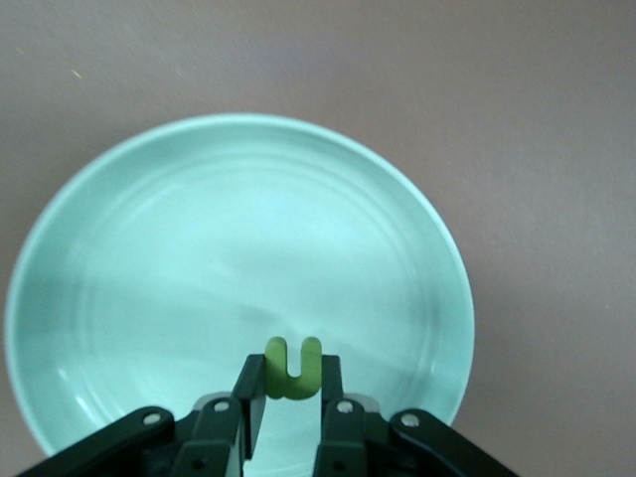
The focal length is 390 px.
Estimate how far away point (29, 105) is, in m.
0.17
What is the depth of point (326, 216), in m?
0.18
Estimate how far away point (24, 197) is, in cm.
17.3
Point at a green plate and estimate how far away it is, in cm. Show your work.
Position in the image: (220, 234)
Endpoints: (9, 294), (460, 259)
Size in pixels = sqrt((460 - 9)**2 + (294 - 259)**2) = 452 px
Physical size ~ 18.5 cm
Distance = focal length * physical size / size in pixels = 390 * 18.5 / 452 = 16.0 cm
